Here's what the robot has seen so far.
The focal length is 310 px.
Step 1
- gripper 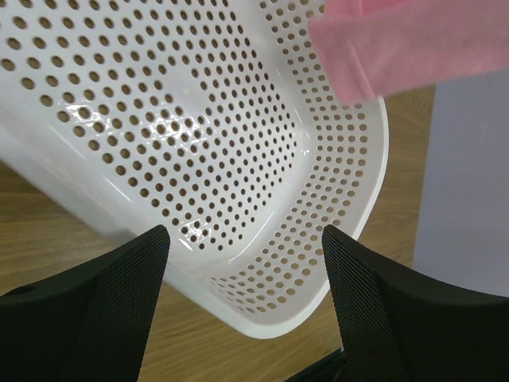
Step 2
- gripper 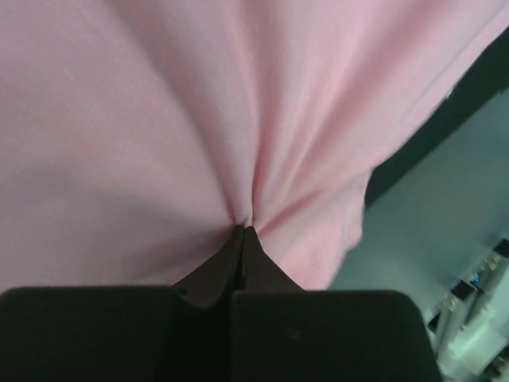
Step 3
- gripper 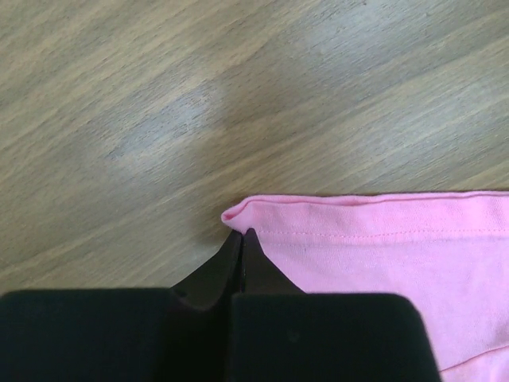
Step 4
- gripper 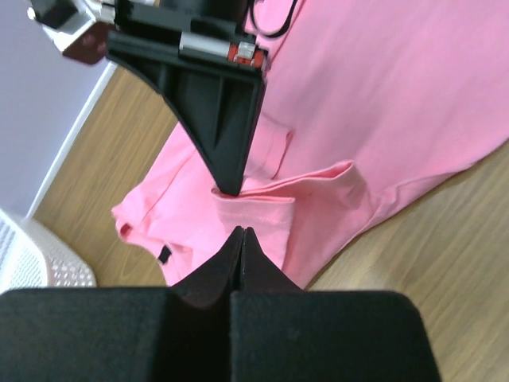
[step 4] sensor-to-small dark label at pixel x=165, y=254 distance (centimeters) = 39
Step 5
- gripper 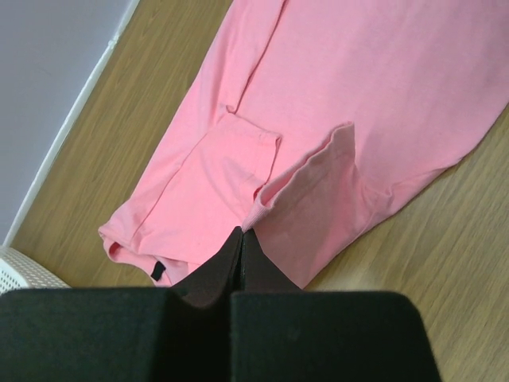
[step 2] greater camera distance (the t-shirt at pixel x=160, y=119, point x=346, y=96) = point x=346, y=96
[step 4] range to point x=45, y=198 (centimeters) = 61
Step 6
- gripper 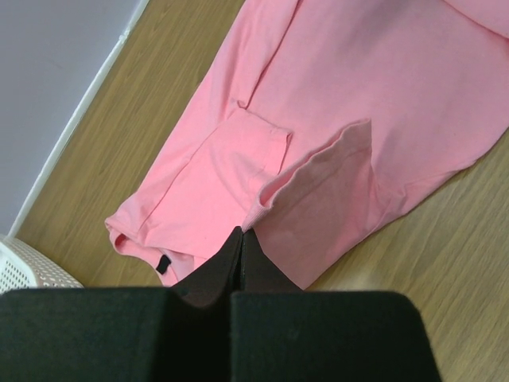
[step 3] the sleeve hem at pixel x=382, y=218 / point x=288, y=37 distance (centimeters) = 9
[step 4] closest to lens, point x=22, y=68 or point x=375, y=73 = point x=375, y=73
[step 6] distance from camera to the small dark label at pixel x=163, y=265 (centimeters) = 38
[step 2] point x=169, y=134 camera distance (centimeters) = 11
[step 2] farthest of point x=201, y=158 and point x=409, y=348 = point x=201, y=158
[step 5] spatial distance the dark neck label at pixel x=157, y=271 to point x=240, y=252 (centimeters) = 30
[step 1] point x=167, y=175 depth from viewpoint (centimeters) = 24
